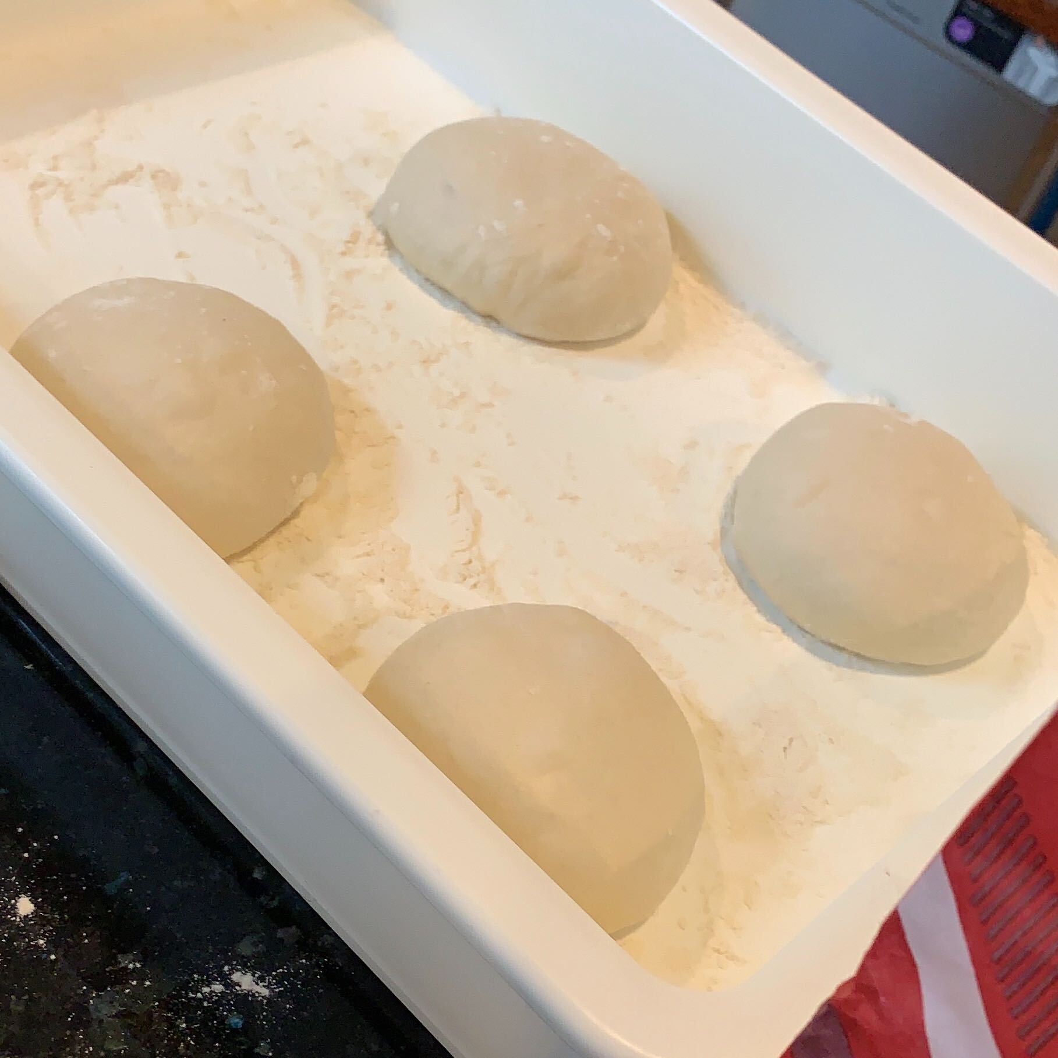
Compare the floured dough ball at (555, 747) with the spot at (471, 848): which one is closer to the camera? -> The spot at (471, 848).
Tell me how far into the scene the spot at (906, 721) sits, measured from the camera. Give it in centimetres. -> 55.3 cm.
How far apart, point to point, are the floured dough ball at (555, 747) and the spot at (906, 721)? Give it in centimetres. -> 14.3 cm.
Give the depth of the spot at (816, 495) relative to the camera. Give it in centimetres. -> 56.0 cm.
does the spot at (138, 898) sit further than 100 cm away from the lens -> Nope.
